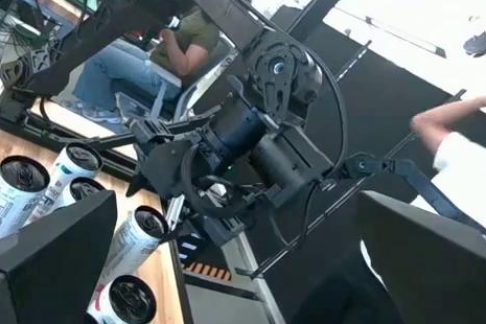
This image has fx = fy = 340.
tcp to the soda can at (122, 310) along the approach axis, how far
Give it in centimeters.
15.2
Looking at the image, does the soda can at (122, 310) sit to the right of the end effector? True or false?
false
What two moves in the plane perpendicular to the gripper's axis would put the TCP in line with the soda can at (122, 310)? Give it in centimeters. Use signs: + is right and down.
-9.4, 20.0
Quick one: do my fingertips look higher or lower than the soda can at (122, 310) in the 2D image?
higher
